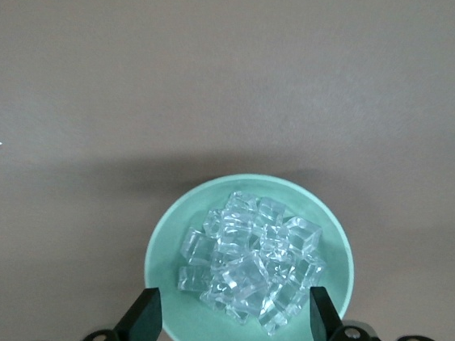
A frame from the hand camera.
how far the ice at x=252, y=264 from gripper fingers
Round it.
3 inches in a straight line.
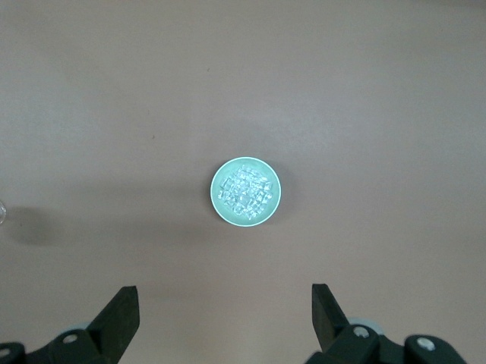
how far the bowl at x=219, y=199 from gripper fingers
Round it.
17 inches in a straight line.
